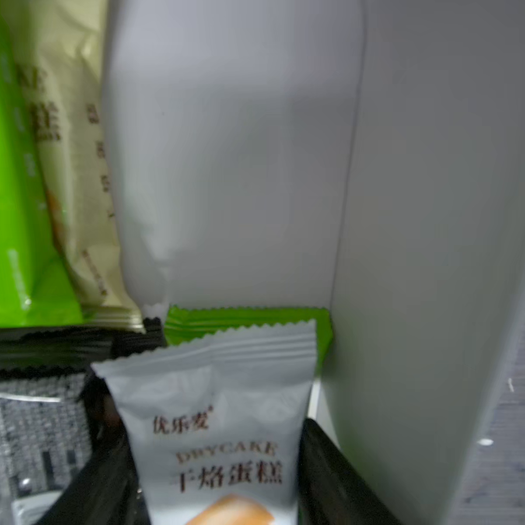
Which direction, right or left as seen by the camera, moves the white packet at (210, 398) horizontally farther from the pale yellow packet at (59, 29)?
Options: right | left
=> right
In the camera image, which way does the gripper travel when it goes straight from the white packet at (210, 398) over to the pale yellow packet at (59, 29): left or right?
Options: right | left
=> left
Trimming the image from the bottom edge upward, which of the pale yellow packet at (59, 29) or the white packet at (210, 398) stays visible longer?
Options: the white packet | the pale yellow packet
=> the pale yellow packet
